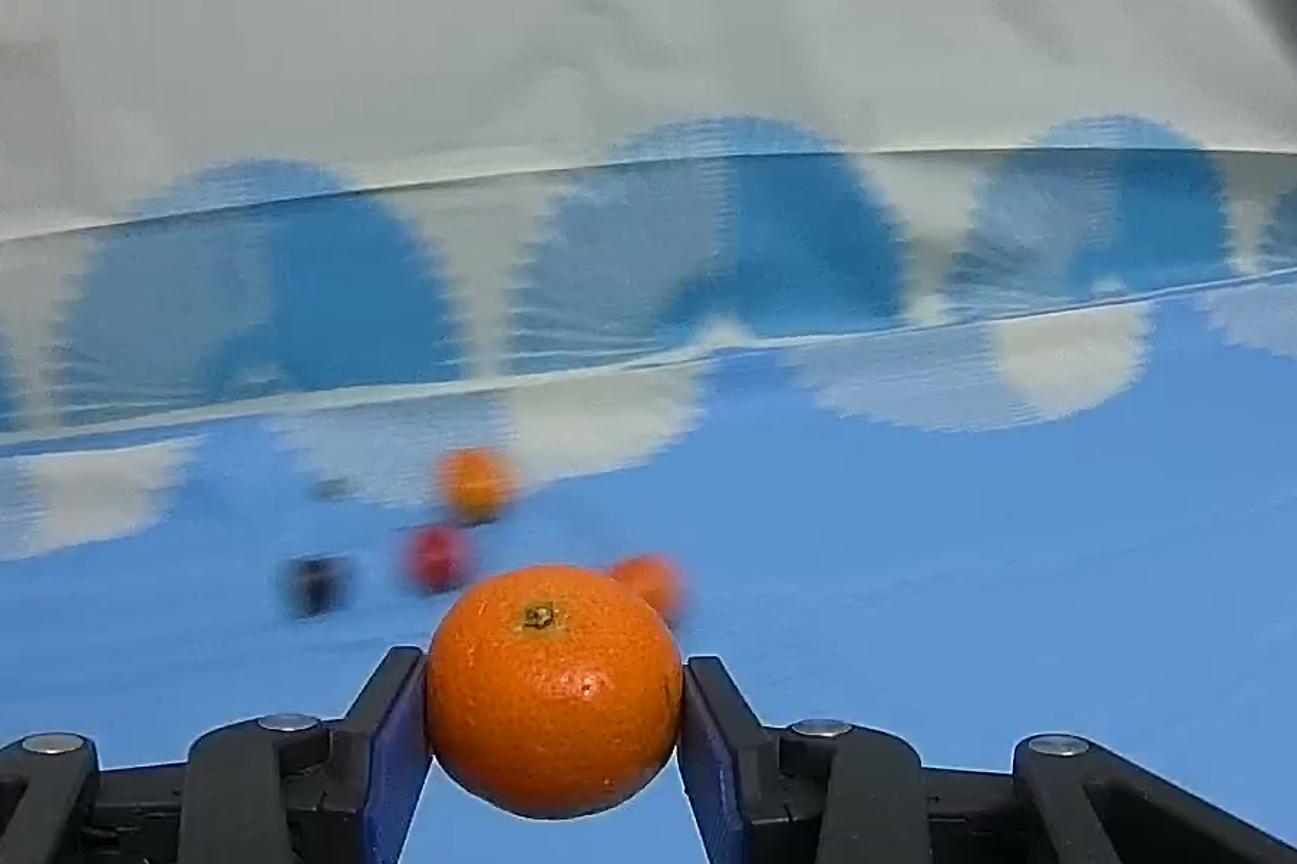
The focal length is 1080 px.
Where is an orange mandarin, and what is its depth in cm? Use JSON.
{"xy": [554, 708], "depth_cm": 12.2}
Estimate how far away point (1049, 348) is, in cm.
62.8
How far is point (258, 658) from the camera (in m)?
0.47
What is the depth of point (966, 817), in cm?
9.0
